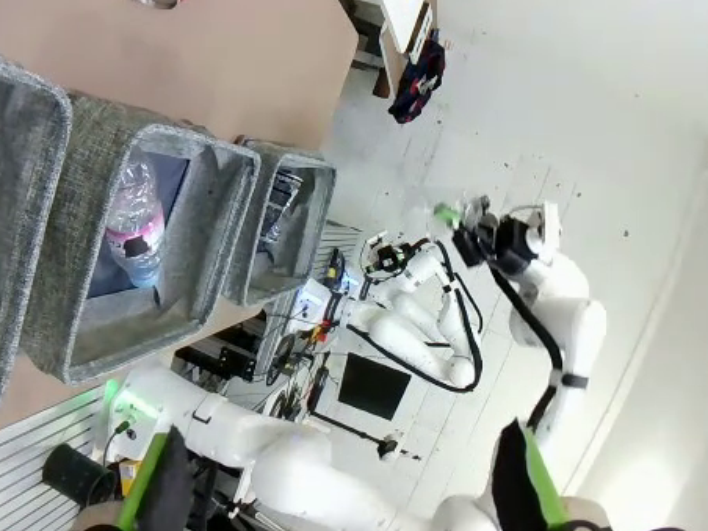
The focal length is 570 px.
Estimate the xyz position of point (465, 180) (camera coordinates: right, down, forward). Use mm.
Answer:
(736, -555, 3662)

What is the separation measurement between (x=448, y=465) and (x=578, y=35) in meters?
2.92

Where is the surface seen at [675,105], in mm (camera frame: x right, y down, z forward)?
(2129, -1063, 3242)

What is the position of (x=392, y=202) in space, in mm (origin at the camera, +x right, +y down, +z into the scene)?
(254, -411, 3719)

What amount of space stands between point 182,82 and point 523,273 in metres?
0.60

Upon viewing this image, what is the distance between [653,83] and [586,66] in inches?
17.60

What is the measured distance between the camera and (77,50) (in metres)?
0.38

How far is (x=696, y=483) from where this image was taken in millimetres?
2386

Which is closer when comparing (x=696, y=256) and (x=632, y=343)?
(x=696, y=256)

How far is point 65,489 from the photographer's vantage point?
30.89 inches

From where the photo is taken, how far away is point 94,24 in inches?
15.33

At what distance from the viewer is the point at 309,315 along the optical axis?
2.19 meters

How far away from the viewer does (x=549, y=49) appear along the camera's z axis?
3261mm

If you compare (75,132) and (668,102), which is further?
(668,102)

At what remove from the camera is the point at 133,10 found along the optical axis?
42.6 centimetres

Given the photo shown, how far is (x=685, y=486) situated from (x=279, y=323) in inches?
88.93

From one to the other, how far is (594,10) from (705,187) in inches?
67.45

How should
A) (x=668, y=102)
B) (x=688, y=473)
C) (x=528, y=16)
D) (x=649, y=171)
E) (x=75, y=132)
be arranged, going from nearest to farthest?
1. (x=75, y=132)
2. (x=688, y=473)
3. (x=528, y=16)
4. (x=668, y=102)
5. (x=649, y=171)

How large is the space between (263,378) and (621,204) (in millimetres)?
2724

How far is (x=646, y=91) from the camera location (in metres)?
3.25

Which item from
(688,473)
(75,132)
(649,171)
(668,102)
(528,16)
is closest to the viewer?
(75,132)

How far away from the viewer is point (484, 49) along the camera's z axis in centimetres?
355.7

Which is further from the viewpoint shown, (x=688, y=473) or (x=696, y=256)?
(x=696, y=256)
